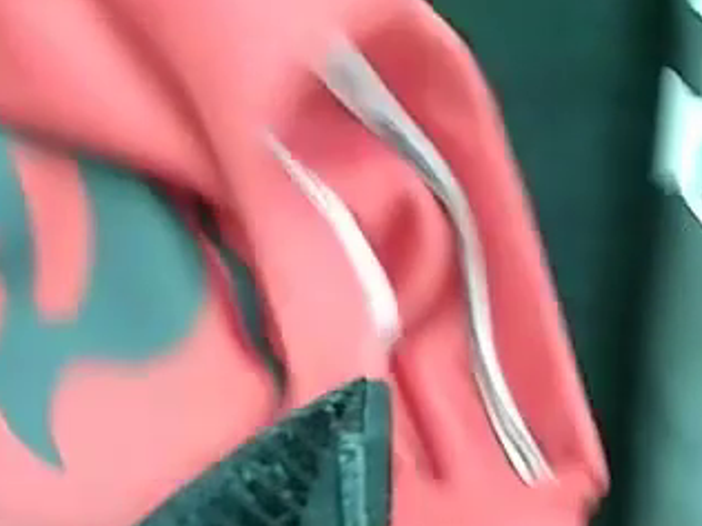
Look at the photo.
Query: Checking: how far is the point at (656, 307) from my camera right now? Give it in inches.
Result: 7.9in, roughly.
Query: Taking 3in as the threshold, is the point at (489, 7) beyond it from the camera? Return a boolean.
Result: True
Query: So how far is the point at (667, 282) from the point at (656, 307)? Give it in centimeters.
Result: roughly 0.7cm
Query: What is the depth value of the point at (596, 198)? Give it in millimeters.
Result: Its depth is about 217mm.
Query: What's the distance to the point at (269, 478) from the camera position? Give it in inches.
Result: About 4.4in from the camera.
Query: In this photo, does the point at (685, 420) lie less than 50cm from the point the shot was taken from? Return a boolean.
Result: True
